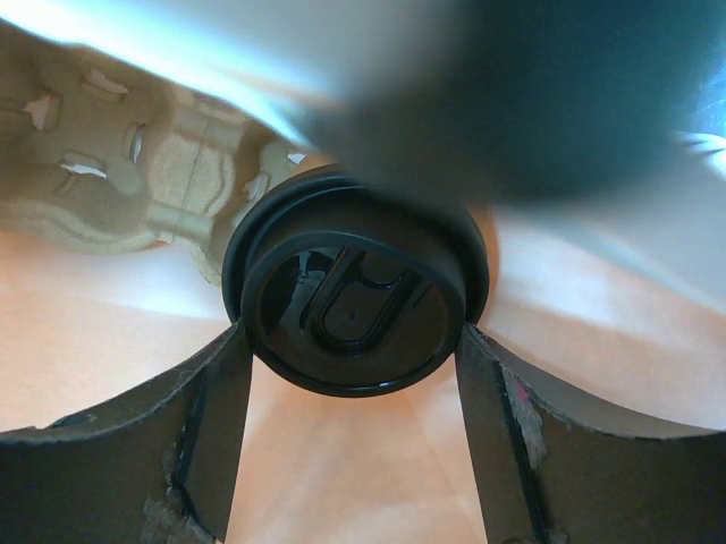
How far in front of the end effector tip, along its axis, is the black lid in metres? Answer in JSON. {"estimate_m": 0.006}
